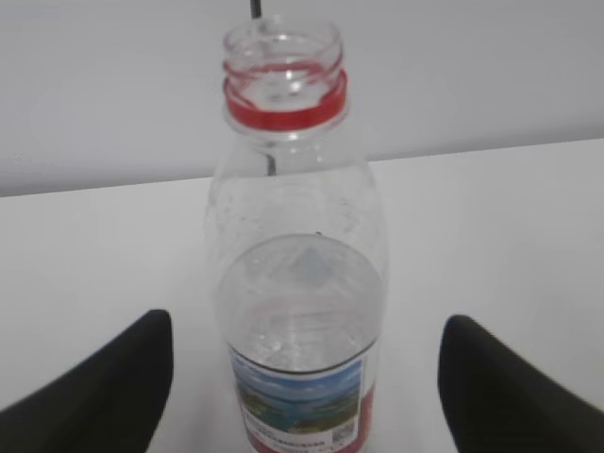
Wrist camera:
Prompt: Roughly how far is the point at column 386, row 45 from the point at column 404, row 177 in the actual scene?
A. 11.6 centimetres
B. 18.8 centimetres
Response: A. 11.6 centimetres

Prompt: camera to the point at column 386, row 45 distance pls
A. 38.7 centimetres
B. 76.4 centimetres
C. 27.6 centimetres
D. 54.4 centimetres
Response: A. 38.7 centimetres

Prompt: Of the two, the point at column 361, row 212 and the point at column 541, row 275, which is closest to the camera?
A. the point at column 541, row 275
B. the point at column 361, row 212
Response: A. the point at column 541, row 275

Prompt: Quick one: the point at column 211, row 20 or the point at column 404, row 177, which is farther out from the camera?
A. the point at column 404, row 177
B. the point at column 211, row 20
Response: A. the point at column 404, row 177

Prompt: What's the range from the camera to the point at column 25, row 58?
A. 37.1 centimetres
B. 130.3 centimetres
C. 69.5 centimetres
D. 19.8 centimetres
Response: A. 37.1 centimetres

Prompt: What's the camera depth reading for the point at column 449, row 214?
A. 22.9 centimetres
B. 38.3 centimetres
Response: B. 38.3 centimetres

